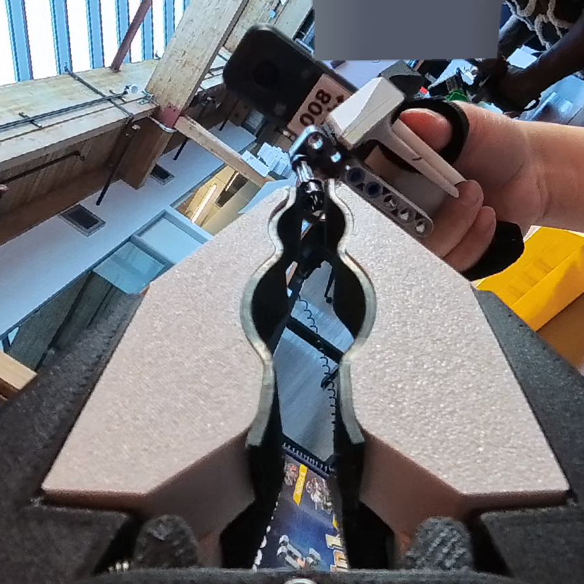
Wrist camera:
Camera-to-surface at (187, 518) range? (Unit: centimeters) 7.1 cm
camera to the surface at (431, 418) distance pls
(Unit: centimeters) 7.4 cm
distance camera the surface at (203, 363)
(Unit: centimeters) 8.4 cm
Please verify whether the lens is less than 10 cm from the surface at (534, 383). yes
